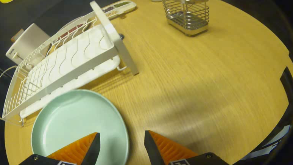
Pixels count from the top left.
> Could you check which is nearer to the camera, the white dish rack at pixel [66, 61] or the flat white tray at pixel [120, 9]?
the white dish rack
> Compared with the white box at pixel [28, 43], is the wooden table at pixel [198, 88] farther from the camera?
nope
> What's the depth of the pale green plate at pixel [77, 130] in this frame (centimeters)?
16.7 centimeters
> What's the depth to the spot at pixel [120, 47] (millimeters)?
154 millimeters
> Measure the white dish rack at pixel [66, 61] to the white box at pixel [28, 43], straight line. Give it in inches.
8.4 inches
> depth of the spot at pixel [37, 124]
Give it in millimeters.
164 millimeters
